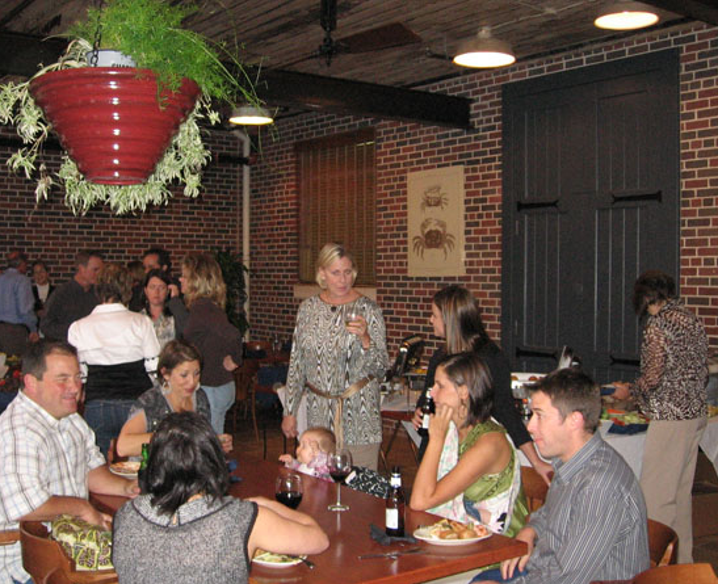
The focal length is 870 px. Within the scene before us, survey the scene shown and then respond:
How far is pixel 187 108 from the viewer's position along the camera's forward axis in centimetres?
207

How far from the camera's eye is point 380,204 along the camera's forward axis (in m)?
9.56

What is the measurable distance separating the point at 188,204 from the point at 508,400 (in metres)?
8.41

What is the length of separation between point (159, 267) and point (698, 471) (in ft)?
14.5

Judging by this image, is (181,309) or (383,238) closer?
(181,309)

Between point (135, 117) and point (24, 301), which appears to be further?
point (24, 301)

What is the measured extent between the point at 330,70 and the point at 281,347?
3.13 meters

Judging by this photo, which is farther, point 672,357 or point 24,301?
point 24,301

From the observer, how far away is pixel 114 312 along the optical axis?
5128 mm

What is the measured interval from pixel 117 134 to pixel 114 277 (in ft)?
10.9

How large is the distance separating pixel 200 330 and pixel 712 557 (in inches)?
138

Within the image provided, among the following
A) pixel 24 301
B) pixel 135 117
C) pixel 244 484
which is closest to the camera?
pixel 135 117

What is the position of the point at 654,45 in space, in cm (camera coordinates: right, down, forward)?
(230, -192, 676)

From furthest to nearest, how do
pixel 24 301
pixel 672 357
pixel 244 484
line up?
pixel 24 301, pixel 672 357, pixel 244 484

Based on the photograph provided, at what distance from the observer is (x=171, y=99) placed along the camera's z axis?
6.56 ft

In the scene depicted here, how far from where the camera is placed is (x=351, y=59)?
25.5ft

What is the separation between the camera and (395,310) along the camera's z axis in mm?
9326

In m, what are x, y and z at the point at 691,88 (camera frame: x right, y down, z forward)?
(2.50, -1.53, 6.54)

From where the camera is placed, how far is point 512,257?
7.97 m

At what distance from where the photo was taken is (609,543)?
2.62 m

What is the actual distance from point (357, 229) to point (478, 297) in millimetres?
2221

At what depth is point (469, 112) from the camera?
832cm

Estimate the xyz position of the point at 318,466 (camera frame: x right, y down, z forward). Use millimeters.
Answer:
(-179, 768, 3837)
